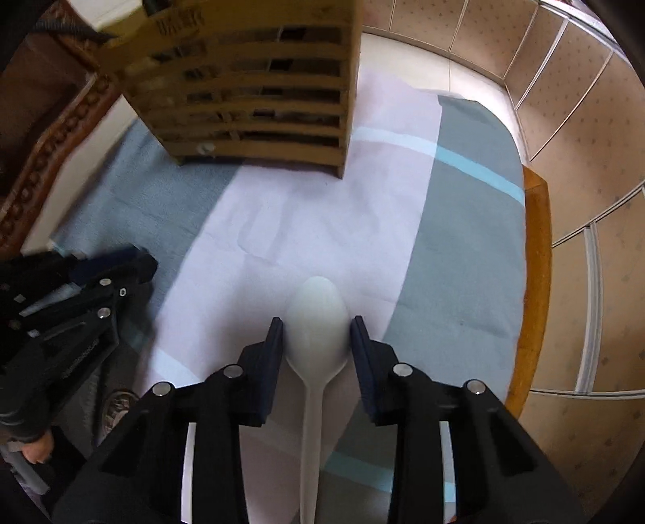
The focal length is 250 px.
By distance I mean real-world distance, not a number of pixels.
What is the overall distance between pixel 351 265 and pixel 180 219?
0.119m

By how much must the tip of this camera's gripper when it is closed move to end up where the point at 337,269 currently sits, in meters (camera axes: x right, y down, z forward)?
(0.009, -0.033, 0.006)

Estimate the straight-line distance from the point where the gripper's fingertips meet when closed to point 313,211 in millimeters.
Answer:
70

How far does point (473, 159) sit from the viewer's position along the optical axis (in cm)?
15.1

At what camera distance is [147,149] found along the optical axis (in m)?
0.170

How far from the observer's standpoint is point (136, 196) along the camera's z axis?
158mm

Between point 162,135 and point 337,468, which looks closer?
point 337,468

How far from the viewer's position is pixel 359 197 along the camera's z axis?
0.488 ft

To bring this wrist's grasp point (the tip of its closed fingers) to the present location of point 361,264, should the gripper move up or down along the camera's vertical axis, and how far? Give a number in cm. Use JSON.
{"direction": "up", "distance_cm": 3.5}

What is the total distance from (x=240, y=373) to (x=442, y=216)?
0.454 feet

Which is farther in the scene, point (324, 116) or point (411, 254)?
point (411, 254)

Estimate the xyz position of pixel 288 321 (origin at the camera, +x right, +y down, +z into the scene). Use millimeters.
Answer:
(-16, 29, 121)

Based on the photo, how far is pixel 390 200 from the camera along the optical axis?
5.76 inches

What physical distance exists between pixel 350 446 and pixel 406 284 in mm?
94

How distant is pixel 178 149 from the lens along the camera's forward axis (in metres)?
0.143

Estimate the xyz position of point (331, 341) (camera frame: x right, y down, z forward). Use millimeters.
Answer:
(6, 37, 113)

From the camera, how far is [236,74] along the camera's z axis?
0.084 meters

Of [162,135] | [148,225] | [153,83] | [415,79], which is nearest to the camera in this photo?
[153,83]

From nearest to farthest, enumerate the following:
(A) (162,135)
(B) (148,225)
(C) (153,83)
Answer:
(C) (153,83), (A) (162,135), (B) (148,225)

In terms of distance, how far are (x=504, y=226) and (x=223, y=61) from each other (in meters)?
0.188

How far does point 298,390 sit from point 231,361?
0.040 meters

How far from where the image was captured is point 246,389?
2.89 inches

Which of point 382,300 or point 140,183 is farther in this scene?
point 140,183

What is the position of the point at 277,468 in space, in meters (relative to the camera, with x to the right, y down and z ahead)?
(-0.023, 0.113, 0.100)

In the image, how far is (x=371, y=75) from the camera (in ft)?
0.635

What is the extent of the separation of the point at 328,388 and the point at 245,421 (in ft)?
0.194

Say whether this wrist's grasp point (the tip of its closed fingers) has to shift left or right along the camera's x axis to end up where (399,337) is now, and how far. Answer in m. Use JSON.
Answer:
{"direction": "right", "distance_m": 0.041}
